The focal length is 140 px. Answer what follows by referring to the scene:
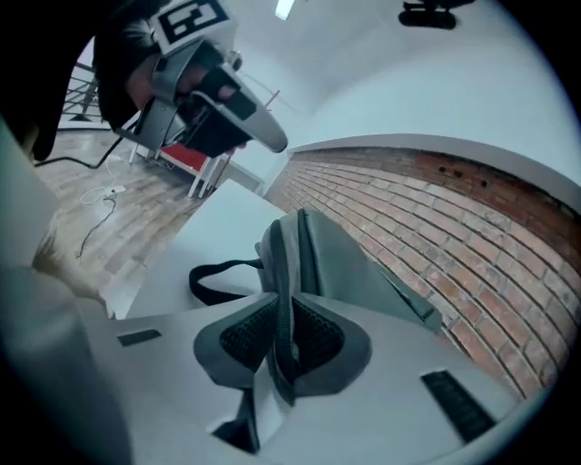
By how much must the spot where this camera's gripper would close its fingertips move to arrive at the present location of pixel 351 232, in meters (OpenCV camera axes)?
(0.332, -0.035, 0.564)

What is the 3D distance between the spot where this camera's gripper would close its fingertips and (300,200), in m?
1.231

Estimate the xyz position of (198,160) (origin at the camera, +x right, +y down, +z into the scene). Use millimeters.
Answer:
(-1396, -1077, 1818)

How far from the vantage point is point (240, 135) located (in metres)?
0.128

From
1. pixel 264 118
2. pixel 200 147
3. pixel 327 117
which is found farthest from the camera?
pixel 327 117

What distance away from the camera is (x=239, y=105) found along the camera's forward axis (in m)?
0.097

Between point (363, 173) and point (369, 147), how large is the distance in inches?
10.50

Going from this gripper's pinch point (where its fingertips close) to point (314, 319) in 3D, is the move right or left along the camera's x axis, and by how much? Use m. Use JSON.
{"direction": "right", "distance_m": 0.024}

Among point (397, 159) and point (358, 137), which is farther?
point (358, 137)

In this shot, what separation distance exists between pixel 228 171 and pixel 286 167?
0.998 metres

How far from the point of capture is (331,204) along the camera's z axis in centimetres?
90.0

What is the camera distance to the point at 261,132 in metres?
0.123

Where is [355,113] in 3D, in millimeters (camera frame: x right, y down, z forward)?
(579, -999, 916)

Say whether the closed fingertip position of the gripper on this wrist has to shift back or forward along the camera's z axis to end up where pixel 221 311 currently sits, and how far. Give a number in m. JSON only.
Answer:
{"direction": "back", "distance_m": 0.035}

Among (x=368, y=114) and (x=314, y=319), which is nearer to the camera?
(x=314, y=319)

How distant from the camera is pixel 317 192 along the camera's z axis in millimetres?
1112

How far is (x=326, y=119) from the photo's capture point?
1.416 m

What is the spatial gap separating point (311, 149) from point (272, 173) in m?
1.047

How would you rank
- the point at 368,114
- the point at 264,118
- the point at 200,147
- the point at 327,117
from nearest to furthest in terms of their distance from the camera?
the point at 264,118 → the point at 200,147 → the point at 368,114 → the point at 327,117

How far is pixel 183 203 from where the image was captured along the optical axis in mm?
1643

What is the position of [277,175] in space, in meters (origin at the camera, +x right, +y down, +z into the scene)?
(-0.195, -0.988, 2.460)

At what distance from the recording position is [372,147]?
80.0 cm

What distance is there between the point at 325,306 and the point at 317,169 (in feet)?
4.672

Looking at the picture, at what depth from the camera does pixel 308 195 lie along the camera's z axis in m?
1.212

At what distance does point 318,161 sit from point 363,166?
679 millimetres

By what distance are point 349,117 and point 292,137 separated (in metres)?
1.596

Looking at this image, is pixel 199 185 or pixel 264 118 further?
pixel 199 185
